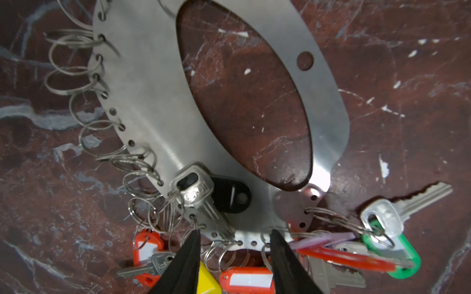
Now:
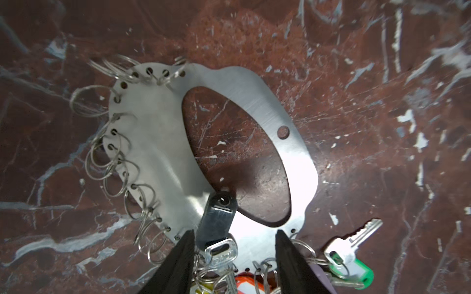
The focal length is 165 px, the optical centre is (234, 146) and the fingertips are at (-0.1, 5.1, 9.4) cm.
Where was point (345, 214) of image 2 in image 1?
[401, 165]
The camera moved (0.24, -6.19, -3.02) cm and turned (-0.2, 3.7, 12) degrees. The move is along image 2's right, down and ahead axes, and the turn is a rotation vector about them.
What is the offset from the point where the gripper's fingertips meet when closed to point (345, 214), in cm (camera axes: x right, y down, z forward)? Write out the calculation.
Same point in image 1: (401, 165)
Lens distortion: small
With the camera's turn undone = (401, 165) rotated by (0.2, -3.7, -12) degrees = (381, 131)
Disparity in y = 131 - 214 = -83 px
Pixels from centre = 131 - 146 = -15 px
Depth = (focal length * move down - pixels from centre * move ahead) / disparity = (165 * (-6.19) - (-15) * (-3.02)) / (-83) = (-1021.35 - 45.3) / (-83) = -1066.65 / (-83) = 12.9 cm
Right of the camera ≈ 8.6 cm
Down from the camera ≈ 5.0 cm
From the fingertips = (right, down, depth) - fingertips = (8.6, 5.0, 12.9) - (-0.1, 5.1, 9.4) = (8.7, -0.1, 3.5) cm
Between the fingers? no
